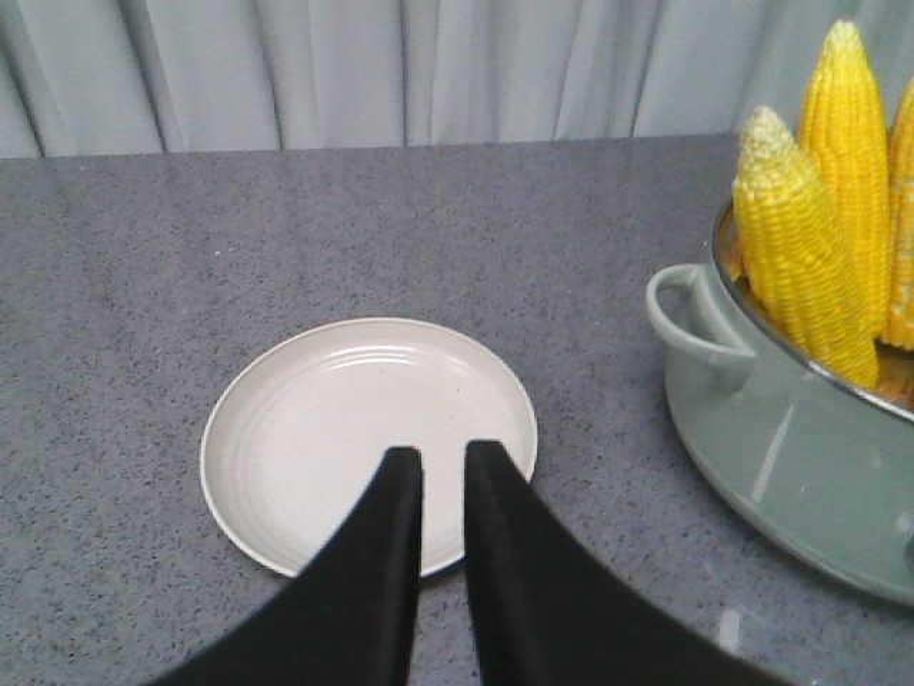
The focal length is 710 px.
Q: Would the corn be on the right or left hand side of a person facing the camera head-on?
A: left
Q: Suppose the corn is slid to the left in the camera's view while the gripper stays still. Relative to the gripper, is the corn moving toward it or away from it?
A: toward it
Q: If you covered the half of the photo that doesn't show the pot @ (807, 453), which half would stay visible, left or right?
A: right
